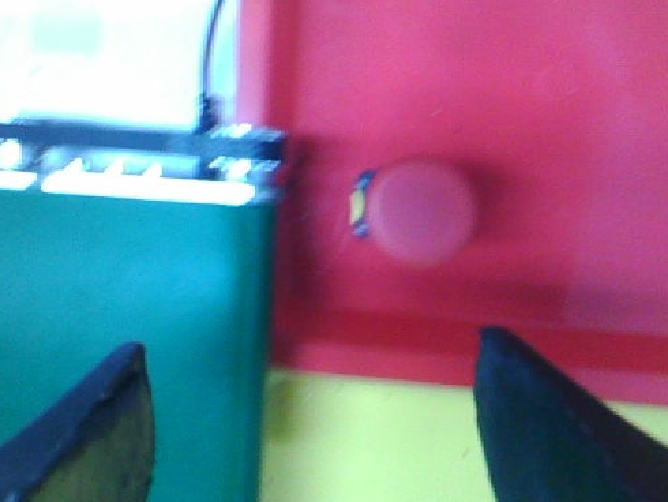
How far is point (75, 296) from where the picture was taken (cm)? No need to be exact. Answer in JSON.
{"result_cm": 23}
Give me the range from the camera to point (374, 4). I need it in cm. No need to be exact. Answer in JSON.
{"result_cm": 29}
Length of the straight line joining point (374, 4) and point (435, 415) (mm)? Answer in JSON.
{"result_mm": 182}
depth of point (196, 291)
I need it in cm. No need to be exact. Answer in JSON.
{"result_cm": 23}
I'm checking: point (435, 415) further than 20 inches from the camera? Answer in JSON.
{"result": false}
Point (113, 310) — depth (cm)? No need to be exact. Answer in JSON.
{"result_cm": 23}
